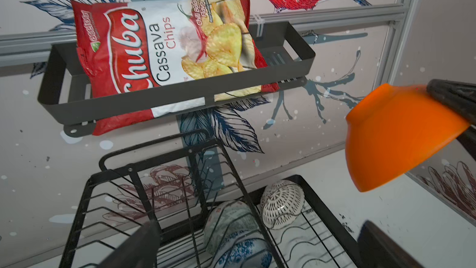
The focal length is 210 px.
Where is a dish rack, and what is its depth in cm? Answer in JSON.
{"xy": [148, 201], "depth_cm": 37.8}
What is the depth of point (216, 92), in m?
0.325
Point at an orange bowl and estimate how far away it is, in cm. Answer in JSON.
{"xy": [401, 125], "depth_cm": 14.6}
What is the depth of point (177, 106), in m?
0.313
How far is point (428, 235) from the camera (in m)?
0.472
